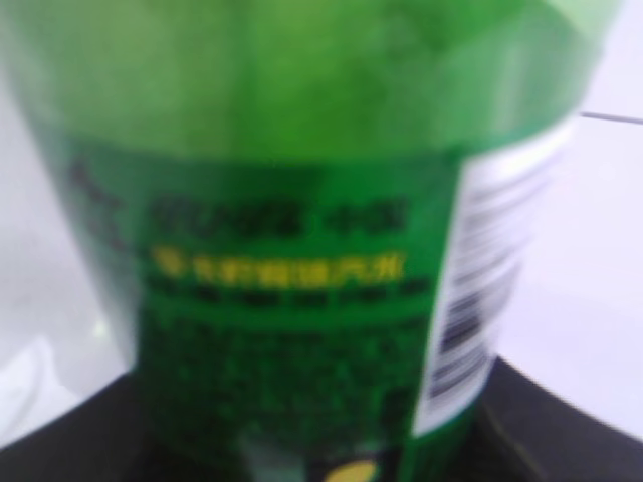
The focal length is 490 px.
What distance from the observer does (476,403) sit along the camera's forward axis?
0.073 meters

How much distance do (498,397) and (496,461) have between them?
17 millimetres

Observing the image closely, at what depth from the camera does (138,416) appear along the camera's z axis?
0.229 ft

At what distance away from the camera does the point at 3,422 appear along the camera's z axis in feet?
0.558

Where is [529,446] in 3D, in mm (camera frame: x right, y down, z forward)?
(25, 28, 61)

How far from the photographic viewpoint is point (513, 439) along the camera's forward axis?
6.3 cm

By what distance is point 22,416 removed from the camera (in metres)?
0.175

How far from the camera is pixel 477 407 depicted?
0.234ft

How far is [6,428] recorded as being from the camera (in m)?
0.170

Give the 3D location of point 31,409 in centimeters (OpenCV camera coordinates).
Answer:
(-10.5, 6.7, 17.8)

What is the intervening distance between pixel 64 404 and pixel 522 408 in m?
0.178

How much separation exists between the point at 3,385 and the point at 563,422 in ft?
0.568

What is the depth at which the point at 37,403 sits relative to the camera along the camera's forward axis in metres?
0.179

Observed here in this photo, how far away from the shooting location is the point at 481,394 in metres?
0.075

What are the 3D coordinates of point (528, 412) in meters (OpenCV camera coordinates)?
(0.029, 0.027, 0.070)
